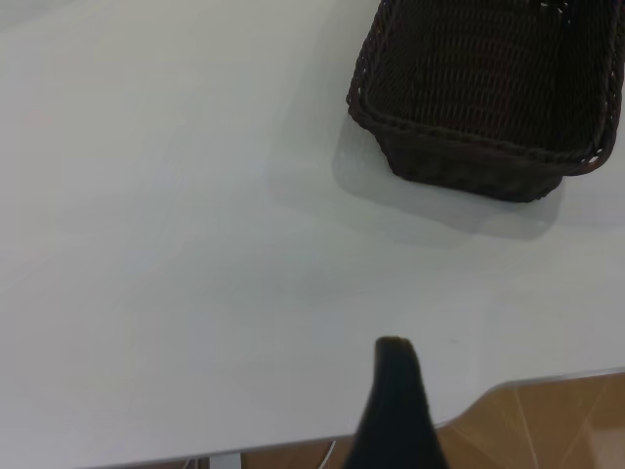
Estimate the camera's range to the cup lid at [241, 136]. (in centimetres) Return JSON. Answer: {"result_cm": null}
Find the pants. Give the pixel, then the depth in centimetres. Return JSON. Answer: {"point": null, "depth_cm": null}
